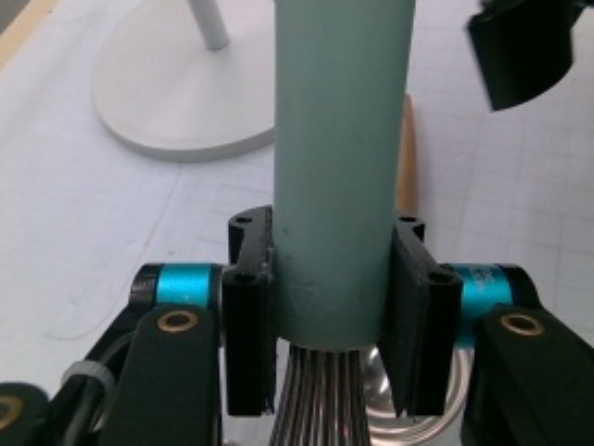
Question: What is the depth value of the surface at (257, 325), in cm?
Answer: Roughly 7.7 centimeters

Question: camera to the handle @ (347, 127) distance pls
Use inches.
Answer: Roughly 3.1 inches

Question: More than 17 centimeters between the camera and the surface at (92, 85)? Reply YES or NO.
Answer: YES

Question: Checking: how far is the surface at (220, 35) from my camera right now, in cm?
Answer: Roughly 34.4 centimeters

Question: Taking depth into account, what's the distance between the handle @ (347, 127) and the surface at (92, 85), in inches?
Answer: Roughly 13.1 inches

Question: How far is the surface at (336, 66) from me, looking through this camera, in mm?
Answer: Roughly 76 millimeters

